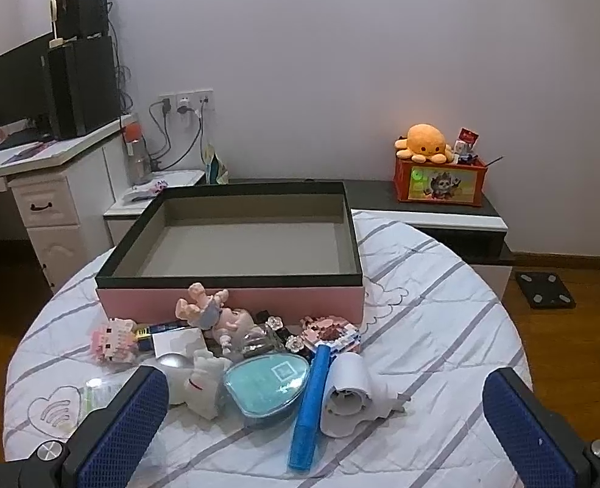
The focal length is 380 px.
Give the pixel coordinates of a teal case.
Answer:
(270, 383)

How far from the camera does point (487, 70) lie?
1243 mm

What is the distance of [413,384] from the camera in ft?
0.975

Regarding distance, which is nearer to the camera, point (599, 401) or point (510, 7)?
point (599, 401)

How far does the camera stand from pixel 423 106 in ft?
4.449

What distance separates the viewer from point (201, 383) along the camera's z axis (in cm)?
26.5

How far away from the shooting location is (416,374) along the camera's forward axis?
0.307m

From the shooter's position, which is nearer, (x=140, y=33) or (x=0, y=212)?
(x=140, y=33)

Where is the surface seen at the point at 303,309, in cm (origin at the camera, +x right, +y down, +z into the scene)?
(0.3, 6.3, 36.0)

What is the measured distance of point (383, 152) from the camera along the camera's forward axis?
1467 millimetres

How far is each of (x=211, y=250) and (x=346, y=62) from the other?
1.109m

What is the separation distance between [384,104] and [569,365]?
4.031 feet

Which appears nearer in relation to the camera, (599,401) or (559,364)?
(599,401)

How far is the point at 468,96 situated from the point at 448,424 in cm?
139.4

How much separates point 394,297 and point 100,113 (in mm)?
1364

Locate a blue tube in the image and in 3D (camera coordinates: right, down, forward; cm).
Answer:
[309, 408], at (0.6, 12.1, 26.0)

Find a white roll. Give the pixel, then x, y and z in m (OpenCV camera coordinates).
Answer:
(346, 386), at (0.032, 0.099, 0.247)

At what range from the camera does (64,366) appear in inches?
12.46

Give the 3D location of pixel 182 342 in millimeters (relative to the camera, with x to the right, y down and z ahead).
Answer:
(-110, 90, 330)

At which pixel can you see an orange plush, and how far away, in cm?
(424,143), 122.6 cm

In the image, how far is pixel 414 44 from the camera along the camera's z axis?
1.238 metres
